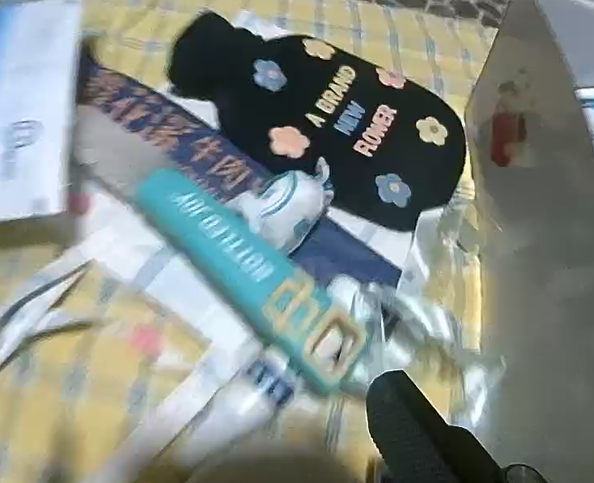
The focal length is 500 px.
How much greater is the camera distance to the surface at (566, 40) than to the surface at (74, 401)? A rough figure will do. Tell me briefly.
About 6 centimetres.

How much greater is the camera distance to the surface at (34, 32) than to the surface at (375, 354)? A rough figure will do. Tell me briefly.
About 4 centimetres.

How much greater is the camera distance to the surface at (440, 193) than to the white bin at (558, 207)? A rough figure will do. Tell me briefly.
About 9 centimetres.

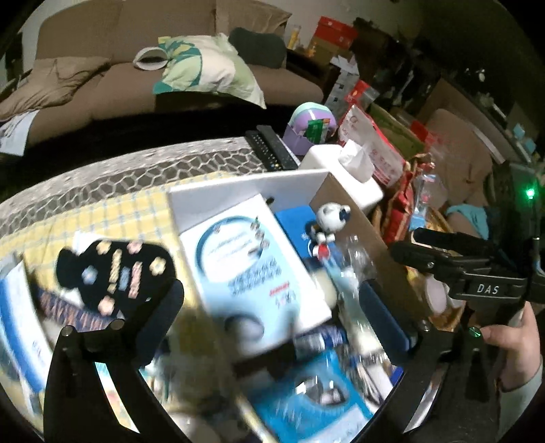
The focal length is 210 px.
How much greater is the camera distance to the yellow checked cloth at (112, 211) than to the black flowered pouch at (112, 272)? A rough figure will do. Tell me briefly.
About 6 centimetres.

How much greater is the camera distance to the surface at (302, 150) than to the surface at (130, 266)? A rough figure will do. Tell me briefly.
About 29 centimetres.

How much greater is the camera distance to the open cardboard box at (360, 218) than to the white-and-blue carton at (245, 258)? A rough figure will do. Tell me briefly.
About 5 centimetres.

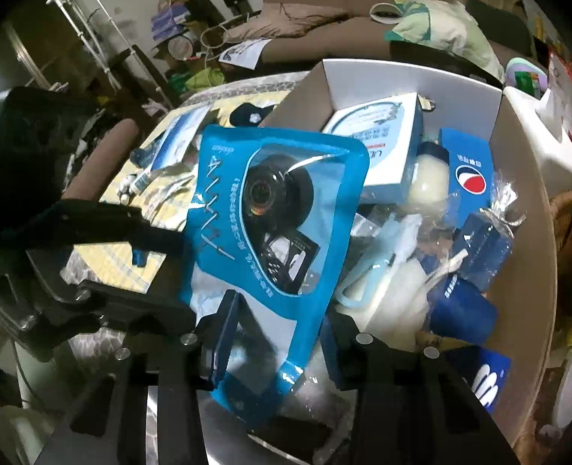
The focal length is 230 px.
How much greater is the camera distance to the white-and-blue carton at (380, 135) than to the surface at (315, 206)? A rough figure will do. Tell me briefly.
About 11 centimetres.

How much greater is the camera distance to the surface at (313, 40) than to the blue logo pack at (470, 165)? A rough figure will do. Tell me briefly.
About 54 centimetres.

How much greater is the camera distance to the open cardboard box at (395, 79) than to the surface at (447, 297)? A rough figure will do. Tell me briefly.
About 9 centimetres.

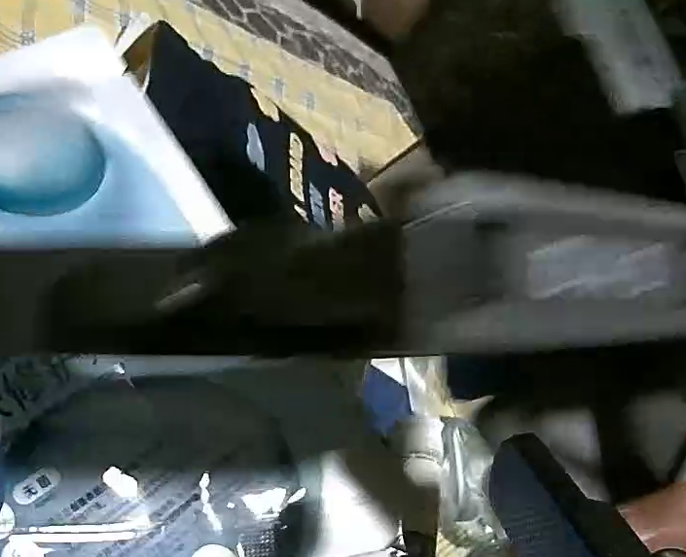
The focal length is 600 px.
How much greater is the camera distance to the black flower-print pouch at (284, 149) than to the surface at (459, 492)? A rough figure will do. Tell me briefly.
About 4 centimetres.

How much greater is the camera distance to the surface at (368, 167) than to the surface at (593, 472)? A rough figure will do. Tell me briefly.
About 27 centimetres.

How much greater is the camera distance to the surface at (393, 379) than to the surface at (590, 549)? A rough figure will do. Tell me briefly.
About 20 centimetres.

